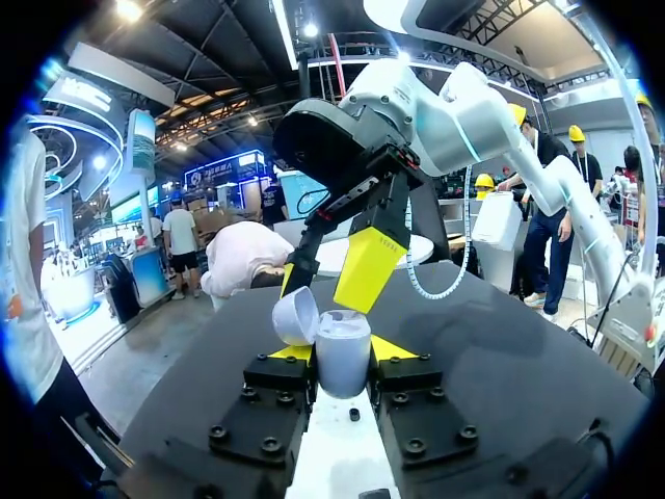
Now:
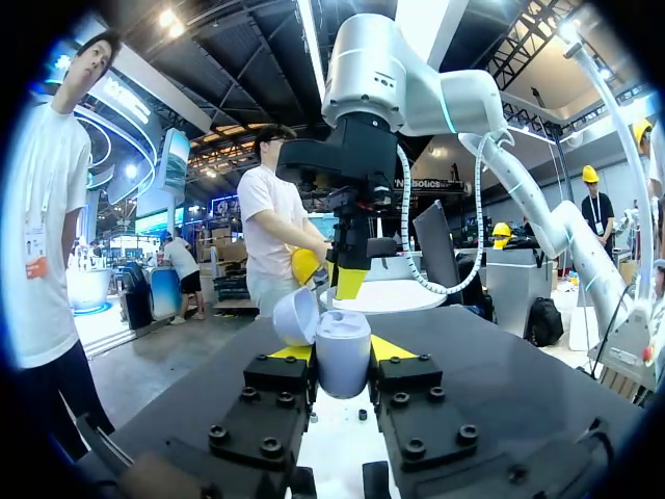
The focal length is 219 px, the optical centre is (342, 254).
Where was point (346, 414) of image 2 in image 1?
[332, 411]
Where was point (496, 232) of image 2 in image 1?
[478, 183]
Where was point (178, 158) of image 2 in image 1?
[144, 138]
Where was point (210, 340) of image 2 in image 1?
[197, 317]
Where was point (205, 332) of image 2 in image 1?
[191, 309]
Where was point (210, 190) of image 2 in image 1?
[182, 164]
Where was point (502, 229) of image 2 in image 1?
[485, 180]
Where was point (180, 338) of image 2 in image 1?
[168, 321]
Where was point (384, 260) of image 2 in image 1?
hidden
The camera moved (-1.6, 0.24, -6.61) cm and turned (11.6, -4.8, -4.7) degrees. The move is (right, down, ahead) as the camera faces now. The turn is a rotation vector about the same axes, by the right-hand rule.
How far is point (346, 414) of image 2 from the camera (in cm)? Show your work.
In image 1: (332, 411)
Lens distortion: too large to triangulate
Estimated depth ≈ 21.9 cm
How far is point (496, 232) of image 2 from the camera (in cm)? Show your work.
In image 1: (478, 183)
Lens distortion: too large to triangulate
Estimated depth ≈ 179.5 cm
